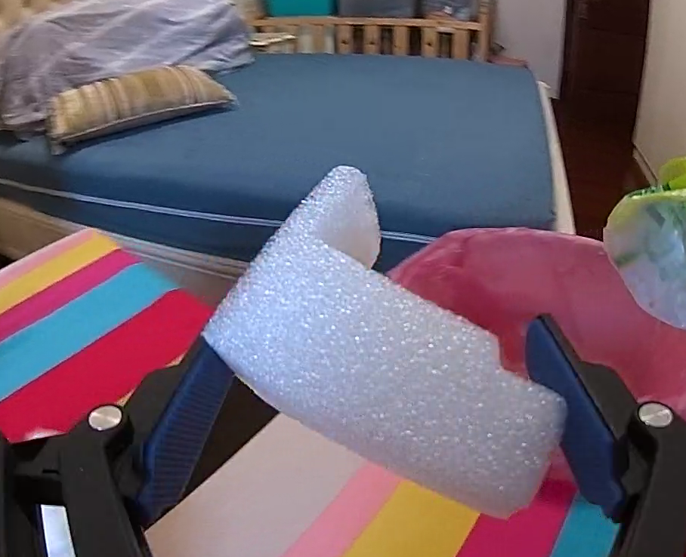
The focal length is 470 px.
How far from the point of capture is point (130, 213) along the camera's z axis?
1027mm

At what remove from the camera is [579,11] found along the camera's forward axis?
9.234 ft

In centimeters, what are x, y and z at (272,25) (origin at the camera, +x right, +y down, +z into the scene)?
(-57.3, -188.8, 313.8)

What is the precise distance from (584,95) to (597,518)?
12.439ft

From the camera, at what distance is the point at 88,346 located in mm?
320

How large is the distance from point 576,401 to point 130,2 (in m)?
1.992

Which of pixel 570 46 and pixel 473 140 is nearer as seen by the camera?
pixel 473 140

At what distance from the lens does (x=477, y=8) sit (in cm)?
263.4

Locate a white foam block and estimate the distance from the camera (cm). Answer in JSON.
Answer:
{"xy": [383, 356], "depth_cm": 10.2}

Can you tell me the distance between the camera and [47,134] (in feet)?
3.756

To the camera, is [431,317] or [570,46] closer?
[431,317]

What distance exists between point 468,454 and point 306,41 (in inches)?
139.50

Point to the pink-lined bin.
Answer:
(647, 312)

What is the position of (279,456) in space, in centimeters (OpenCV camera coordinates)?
(-3.7, 10.2, 25.1)

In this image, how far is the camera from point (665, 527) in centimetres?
4.9

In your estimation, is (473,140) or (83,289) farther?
(473,140)

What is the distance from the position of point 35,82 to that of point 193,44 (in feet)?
2.417

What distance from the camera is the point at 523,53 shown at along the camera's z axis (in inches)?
133.10

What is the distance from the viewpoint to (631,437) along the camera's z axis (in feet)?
0.236
